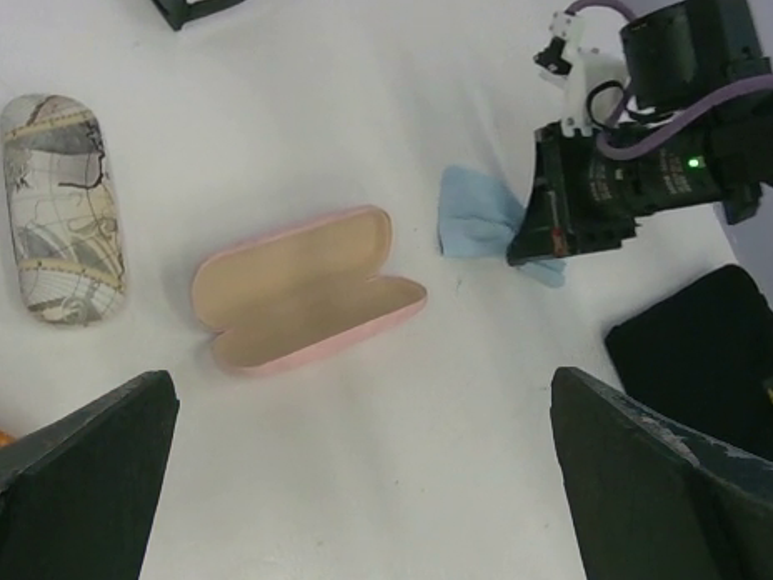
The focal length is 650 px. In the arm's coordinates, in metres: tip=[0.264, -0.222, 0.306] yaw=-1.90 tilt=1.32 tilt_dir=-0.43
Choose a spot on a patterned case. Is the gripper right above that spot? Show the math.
Patterned case: at (62, 199)
Spot straight below the gripper: (178, 511)
Error right in the image ≈ -0.096 m
Error up in the image ≈ 0.175 m
Image right, in the arm's axes = (cos(yaw), sin(yaw)) = (cos(-1.90), sin(-1.90)) = (-0.323, -0.946)
Image up, in the arm's axes = (-sin(yaw), cos(yaw)) = (0.946, -0.323)
Move = error right · image right + error up · image up = -0.096 · (-0.323, -0.946) + 0.175 · (0.946, -0.323) = (0.197, 0.034) m
Goal = tip + move = (0.264, -0.222) + (0.197, 0.034) = (0.461, -0.188) m
Length of the move = √(0.197² + 0.034²) = 0.200 m
Lined up (within 0.02 m)? 0.200 ≥ 0.02, so no
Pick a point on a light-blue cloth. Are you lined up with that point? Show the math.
Light-blue cloth: at (480, 212)
Spot straight below the gripper: (178, 511)
Error right in the image ≈ 0.230 m
Error up in the image ≈ 0.260 m
Image right, in the arm's axes = (cos(yaw), sin(yaw)) = (cos(-1.90), sin(-1.90)) = (-0.323, -0.946)
Image up, in the arm's axes = (-sin(yaw), cos(yaw)) = (0.946, -0.323)
Move = error right · image right + error up · image up = 0.230 · (-0.323, -0.946) + 0.260 · (0.946, -0.323) = (0.172, -0.302) m
Goal = tip + move = (0.264, -0.222) + (0.172, -0.302) = (0.436, -0.524) m
Length of the move = √(0.172² + (-0.302)²) = 0.348 m
Lined up (within 0.02 m)? 0.348 ≥ 0.02, so no
